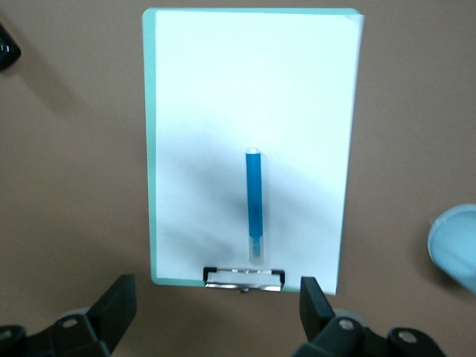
To land the fingertips on the blue marker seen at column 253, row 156, translate the gripper 0.03 m right, 0.07 m up and 0.15 m forward.
The image puts the clipboard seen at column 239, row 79 at a depth of 0.30 m.
Getting the TCP in line with the clipboard takes 0.01 m right and 0.15 m up.
